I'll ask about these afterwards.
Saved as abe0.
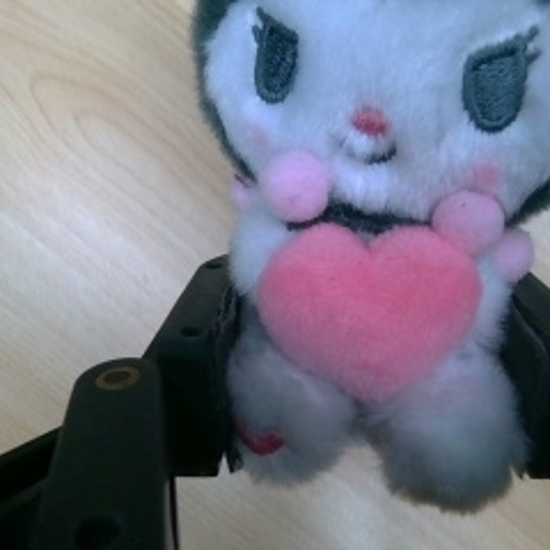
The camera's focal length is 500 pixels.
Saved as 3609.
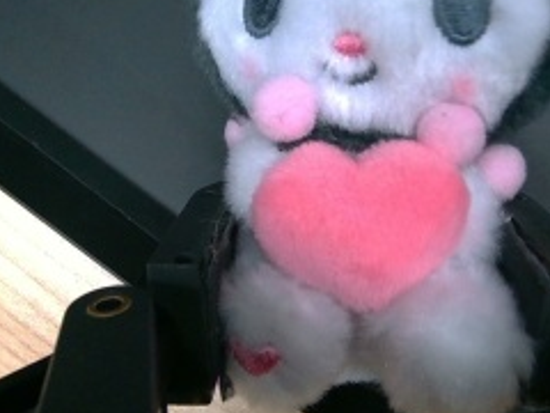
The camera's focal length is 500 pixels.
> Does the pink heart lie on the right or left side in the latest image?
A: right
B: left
A
